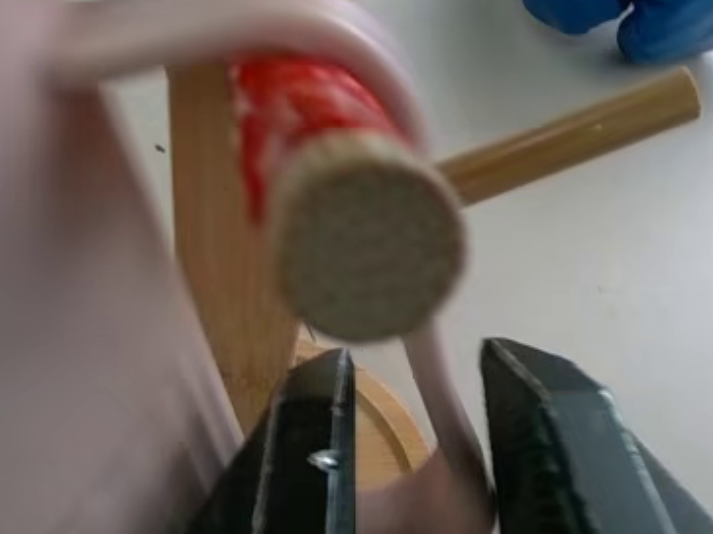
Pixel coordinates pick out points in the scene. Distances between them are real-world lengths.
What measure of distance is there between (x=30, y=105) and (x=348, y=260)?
0.026 meters

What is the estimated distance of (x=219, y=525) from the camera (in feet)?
0.223

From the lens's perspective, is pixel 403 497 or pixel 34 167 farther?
pixel 403 497

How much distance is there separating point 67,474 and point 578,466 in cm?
4.5

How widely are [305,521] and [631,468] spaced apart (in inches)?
1.14

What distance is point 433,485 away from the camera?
0.314 feet

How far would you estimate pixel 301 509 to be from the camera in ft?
0.216

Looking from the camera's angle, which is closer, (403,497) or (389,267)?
(389,267)

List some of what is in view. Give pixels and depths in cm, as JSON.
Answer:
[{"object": "red-tipped peg", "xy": [362, 232], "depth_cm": 6.0}]

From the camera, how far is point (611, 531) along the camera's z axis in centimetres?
6.3

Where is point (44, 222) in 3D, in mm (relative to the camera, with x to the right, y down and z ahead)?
(-25, -4, 61)

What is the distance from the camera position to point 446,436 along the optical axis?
96 millimetres

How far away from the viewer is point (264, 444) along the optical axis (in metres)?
0.076

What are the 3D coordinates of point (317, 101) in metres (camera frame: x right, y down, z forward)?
(-0.003, -0.014, 0.064)

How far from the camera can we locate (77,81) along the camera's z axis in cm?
6.1

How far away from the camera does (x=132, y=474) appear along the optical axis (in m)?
0.069

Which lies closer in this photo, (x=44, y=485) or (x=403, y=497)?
(x=44, y=485)
